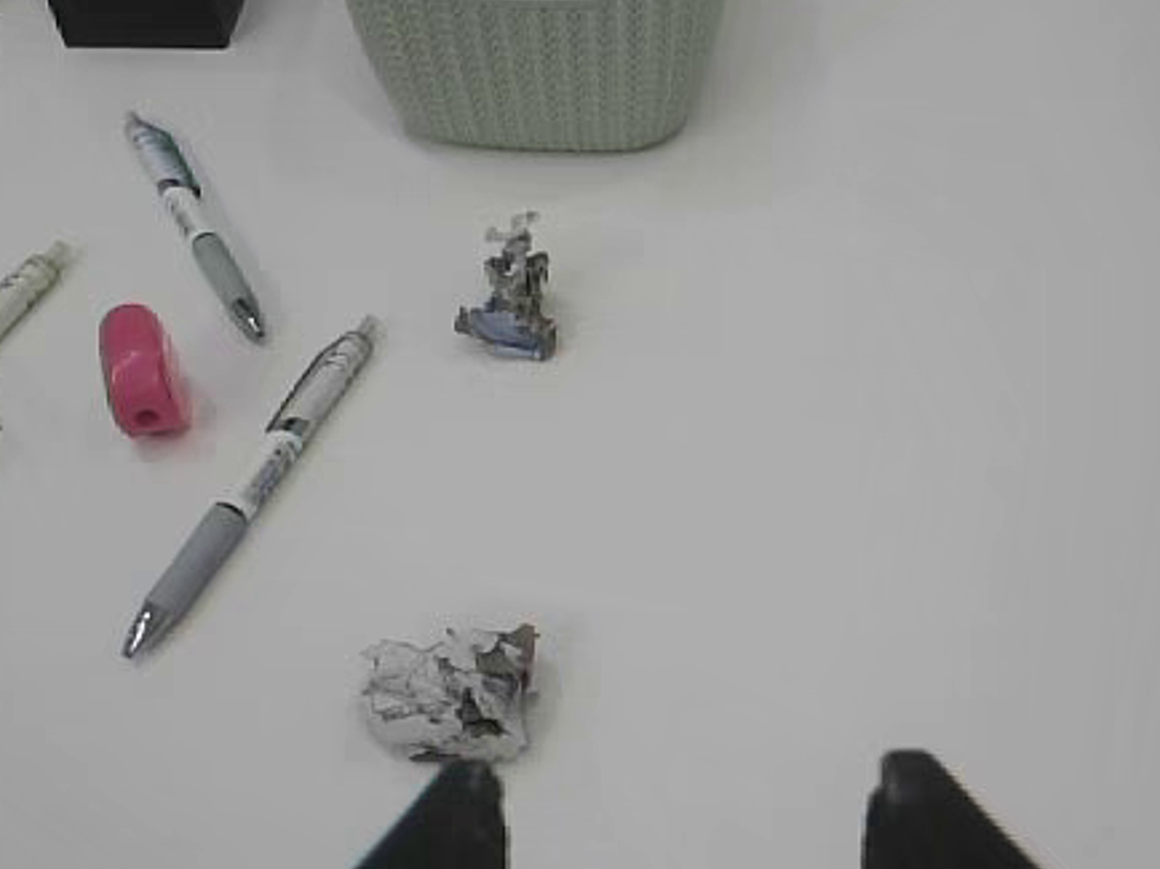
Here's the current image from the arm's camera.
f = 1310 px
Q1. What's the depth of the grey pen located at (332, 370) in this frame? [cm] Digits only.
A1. 45.1

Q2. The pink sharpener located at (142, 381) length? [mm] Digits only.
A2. 42

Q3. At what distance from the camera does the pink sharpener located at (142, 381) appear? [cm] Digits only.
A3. 41.9

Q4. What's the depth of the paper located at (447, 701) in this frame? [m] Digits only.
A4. 0.353

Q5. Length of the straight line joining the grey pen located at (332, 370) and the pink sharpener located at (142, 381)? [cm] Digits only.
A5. 6.1

